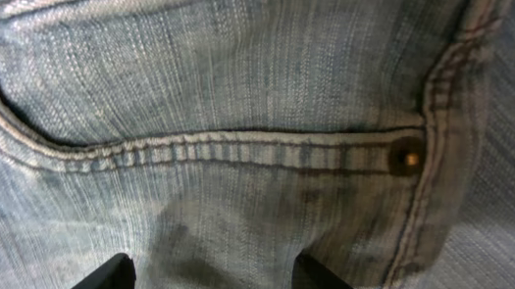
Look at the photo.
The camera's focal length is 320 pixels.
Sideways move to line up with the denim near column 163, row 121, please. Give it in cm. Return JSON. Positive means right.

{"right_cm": -1.4}

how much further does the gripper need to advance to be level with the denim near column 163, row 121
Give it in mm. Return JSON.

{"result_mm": 18}

